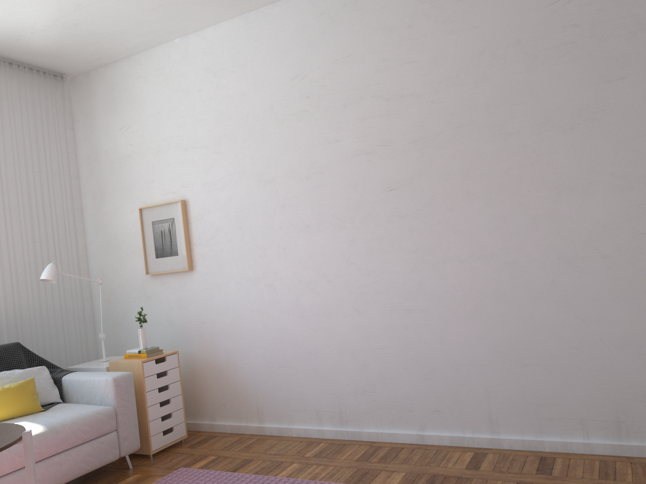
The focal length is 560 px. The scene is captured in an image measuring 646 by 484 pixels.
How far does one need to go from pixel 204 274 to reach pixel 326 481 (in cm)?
178

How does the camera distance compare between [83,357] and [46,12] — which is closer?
[46,12]

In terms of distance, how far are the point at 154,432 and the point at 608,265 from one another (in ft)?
9.55

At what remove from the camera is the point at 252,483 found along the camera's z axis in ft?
9.84

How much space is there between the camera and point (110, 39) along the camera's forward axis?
13.2 ft

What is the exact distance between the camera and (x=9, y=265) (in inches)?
156

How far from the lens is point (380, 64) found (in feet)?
11.2

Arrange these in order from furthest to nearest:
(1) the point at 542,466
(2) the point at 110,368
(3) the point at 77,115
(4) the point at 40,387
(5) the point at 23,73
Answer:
(3) the point at 77,115
(5) the point at 23,73
(2) the point at 110,368
(4) the point at 40,387
(1) the point at 542,466

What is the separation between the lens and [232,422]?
13.2 feet

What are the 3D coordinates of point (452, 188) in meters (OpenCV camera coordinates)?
(0.75, -0.36, 3.23)

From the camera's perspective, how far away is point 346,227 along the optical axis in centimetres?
355

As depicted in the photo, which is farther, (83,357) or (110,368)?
(83,357)

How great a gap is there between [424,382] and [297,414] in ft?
3.11

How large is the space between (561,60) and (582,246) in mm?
982

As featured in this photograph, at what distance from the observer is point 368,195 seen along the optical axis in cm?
347

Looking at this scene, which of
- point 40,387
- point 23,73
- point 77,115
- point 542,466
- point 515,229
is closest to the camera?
point 542,466

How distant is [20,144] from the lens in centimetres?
416

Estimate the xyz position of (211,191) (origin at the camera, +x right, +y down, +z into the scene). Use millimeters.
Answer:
(-809, -433, 4042)

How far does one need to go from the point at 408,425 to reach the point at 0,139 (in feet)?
11.3

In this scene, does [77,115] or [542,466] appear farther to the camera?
[77,115]

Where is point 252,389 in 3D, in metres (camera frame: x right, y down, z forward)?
(-0.50, 0.97, 3.94)

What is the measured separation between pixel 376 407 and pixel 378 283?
781 mm

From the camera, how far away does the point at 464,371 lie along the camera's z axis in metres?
3.24
